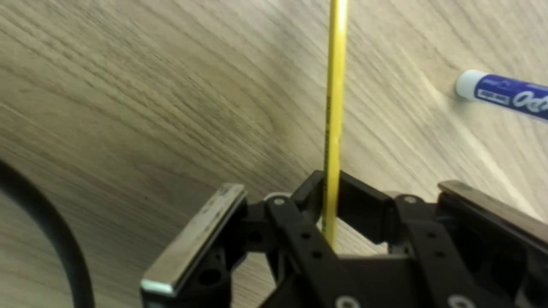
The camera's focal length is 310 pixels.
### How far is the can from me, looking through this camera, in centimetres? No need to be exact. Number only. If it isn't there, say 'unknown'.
unknown

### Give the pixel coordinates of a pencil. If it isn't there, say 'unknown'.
336,85

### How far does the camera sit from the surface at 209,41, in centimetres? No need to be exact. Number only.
17

